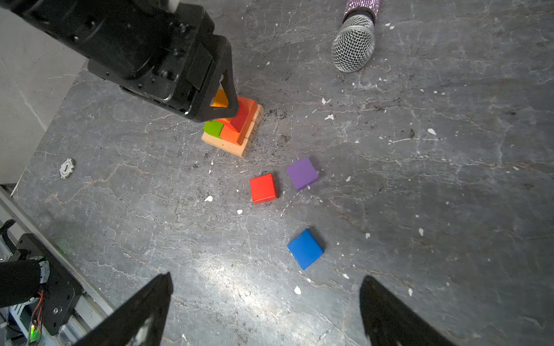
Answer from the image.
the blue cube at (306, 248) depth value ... 0.21 meters
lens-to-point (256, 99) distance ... 0.30 meters
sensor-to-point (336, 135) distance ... 0.25 meters
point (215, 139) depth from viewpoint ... 0.28 meters
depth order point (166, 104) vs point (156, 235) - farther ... point (156, 235)
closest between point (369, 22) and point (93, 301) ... point (369, 22)
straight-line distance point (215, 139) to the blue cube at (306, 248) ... 0.18 meters
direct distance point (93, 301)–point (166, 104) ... 0.35 meters
